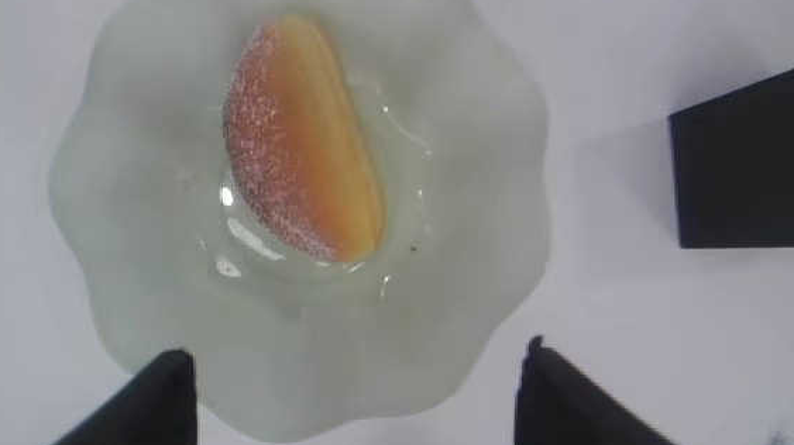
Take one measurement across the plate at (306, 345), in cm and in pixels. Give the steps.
True span ≈ 21.4 cm
Edges: (65, 236), (545, 125)
Apparent span = √((545 - 65)² + (236 - 125)²) = 493 px
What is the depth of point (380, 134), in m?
0.35
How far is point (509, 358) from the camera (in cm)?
36.1
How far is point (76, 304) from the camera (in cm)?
34.7
